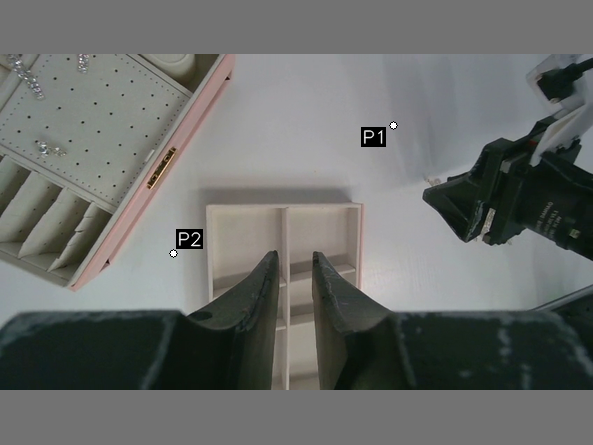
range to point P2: 31.5 cm
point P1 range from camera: 36.2 cm
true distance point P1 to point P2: 29.1 cm
